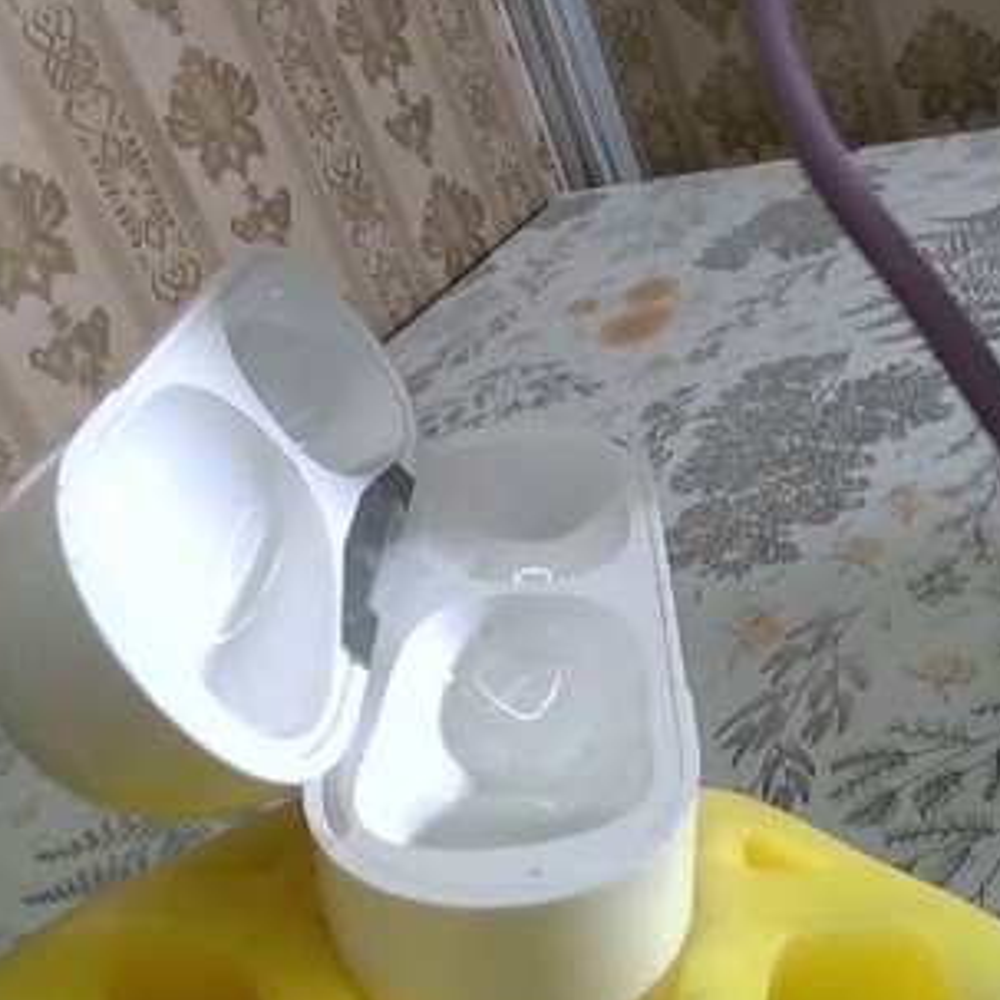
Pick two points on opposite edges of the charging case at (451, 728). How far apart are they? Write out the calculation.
Actual span: about 4.3 cm
Edge pixels: (121, 383), (675, 962)
Span in the image = sqrt((675 - 121)^2 + (962 - 383)^2) = 801 px
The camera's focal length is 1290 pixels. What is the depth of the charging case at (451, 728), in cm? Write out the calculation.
Distance = focal length * actual span / span in the image = 1290 * 4.3 / 801 = 6.9 cm
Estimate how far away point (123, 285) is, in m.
0.636
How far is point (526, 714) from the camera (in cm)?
7.0
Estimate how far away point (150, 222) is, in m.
0.650
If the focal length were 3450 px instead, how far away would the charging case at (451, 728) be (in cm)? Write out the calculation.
Distance = focal length * actual span / span in the image = 3450 * 4.3 / 801 = 18.5 cm
